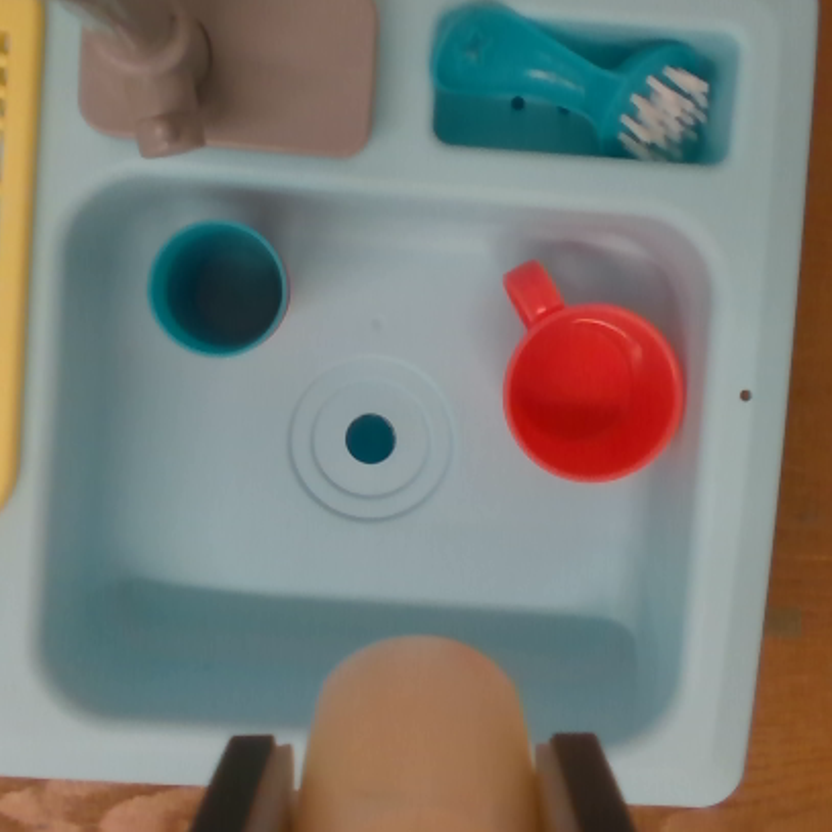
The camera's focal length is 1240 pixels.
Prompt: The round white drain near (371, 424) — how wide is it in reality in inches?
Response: 2.3 inches

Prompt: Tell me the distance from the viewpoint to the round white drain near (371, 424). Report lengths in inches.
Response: 17.7 inches

